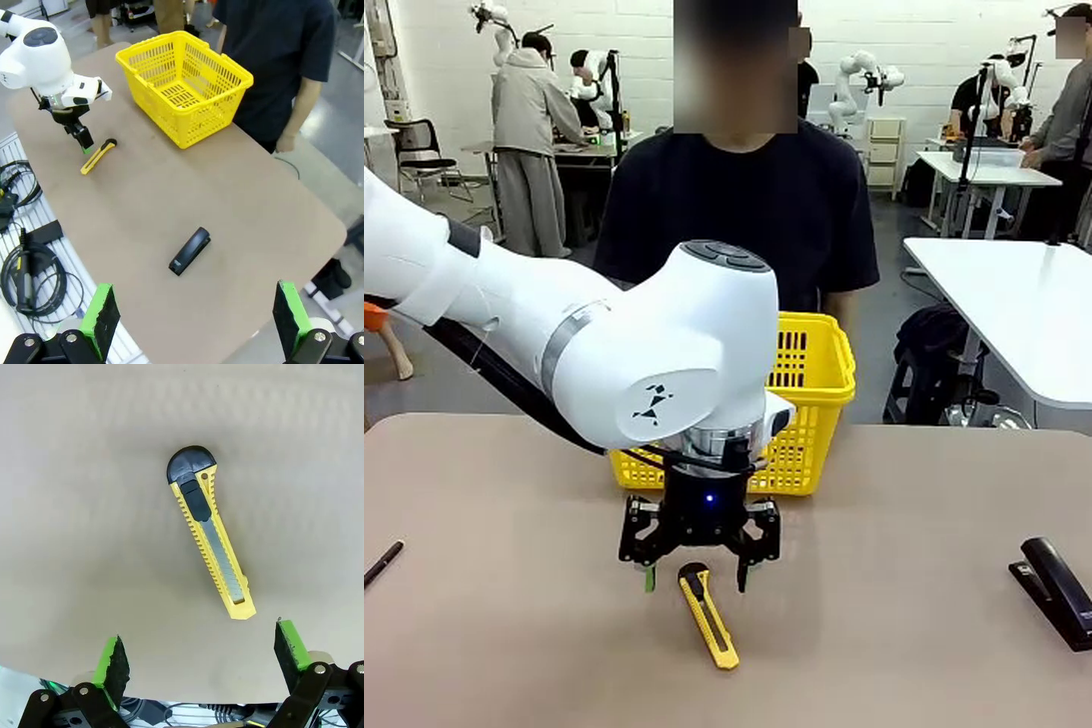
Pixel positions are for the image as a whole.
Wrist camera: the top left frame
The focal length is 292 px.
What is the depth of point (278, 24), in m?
0.712
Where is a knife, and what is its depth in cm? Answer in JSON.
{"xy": [96, 156], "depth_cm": 80.1}
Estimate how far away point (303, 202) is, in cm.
75.6
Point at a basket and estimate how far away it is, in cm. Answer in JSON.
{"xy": [208, 121], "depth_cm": 77.4}
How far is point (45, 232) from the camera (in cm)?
82.9
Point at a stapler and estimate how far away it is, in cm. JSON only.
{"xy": [189, 250], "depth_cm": 62.9}
